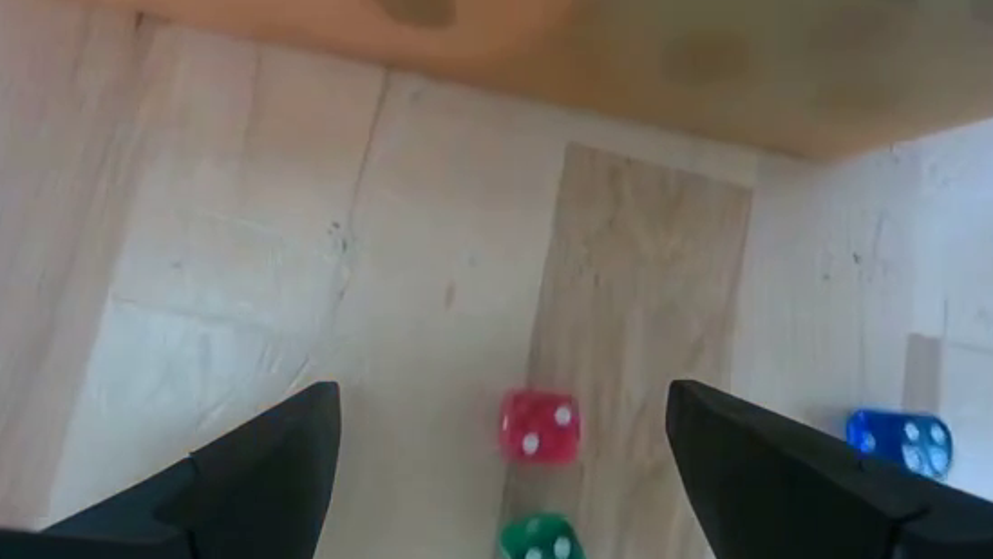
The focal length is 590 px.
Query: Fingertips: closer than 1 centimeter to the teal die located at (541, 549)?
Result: No
